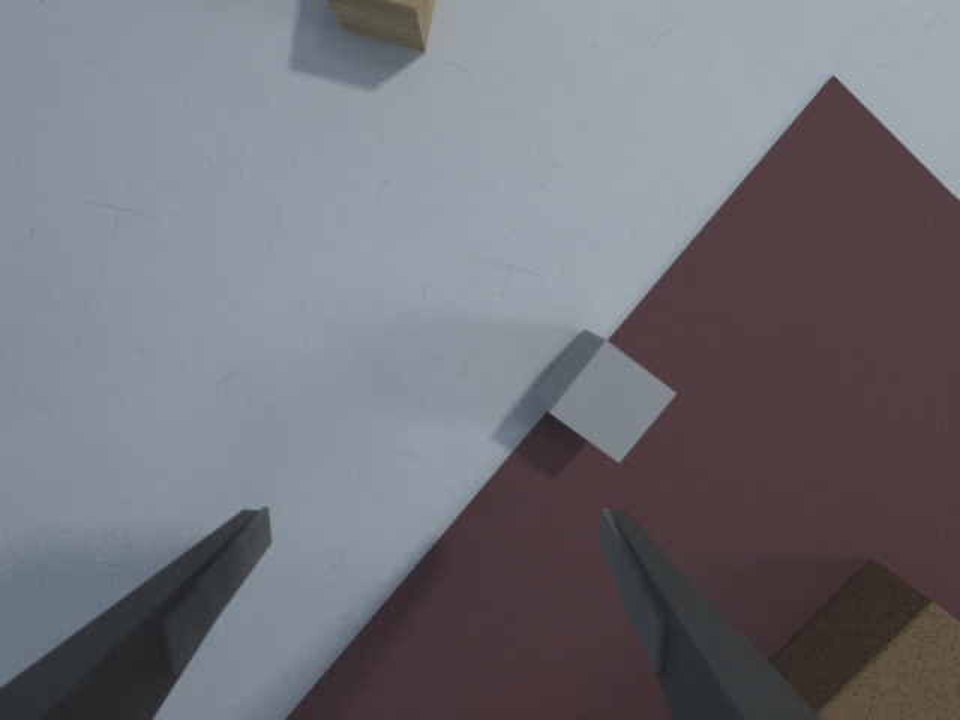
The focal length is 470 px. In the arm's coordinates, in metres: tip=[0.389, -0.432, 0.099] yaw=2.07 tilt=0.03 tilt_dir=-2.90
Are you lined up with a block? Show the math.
Block: pixel (603, 395)
Spot straight below the gripper: (450, 425)
Offset right in the picture ≈ 0.055 m
Offset up in the picture ≈ 0.021 m
Picture right, in the arm's axes = (cos(yaw), sin(yaw)) = (cos(2.07), sin(2.07)) = (-0.479, 0.878)
Picture up, in the arm's axes = (-sin(yaw), cos(yaw)) = (-0.878, -0.479)
Move = offset right × picture right + offset up × picture up = 0.055 × (-0.479, 0.878) + 0.021 × (-0.878, -0.479) = (-0.045, 0.038) m
Target = tip + move = (0.389, -0.432) + (-0.045, 0.038) = (0.344, -0.394) m
Length of the move = √((-0.045)² + 0.038²) = 0.059 m
Lined up (within 0.02 m)? 0.059 ≥ 0.02, so no
